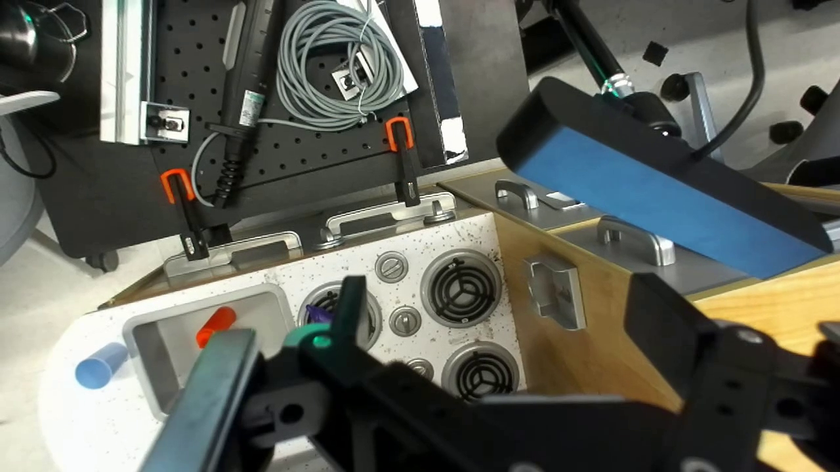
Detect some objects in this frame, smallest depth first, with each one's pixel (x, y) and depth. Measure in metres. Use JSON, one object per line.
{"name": "metal pot", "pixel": [34, 38], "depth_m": 0.487}
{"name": "black cylindrical tool", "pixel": [255, 27], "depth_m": 0.502}
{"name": "coiled gray cable", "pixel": [317, 23], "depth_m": 0.527}
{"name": "orange and black clamp", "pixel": [178, 188], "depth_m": 0.552}
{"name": "orange and black clamp", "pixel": [400, 137], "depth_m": 0.571}
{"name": "blue plastic cup", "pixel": [95, 372], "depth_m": 0.668}
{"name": "purple object", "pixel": [315, 314], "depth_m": 0.721}
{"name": "coil stove burner", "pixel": [325, 297], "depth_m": 0.746}
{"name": "coil stove burner", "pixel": [461, 288], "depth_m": 0.767}
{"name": "metal sink basin", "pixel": [163, 349], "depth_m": 0.794}
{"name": "coil stove burner", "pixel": [476, 370], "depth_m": 0.794}

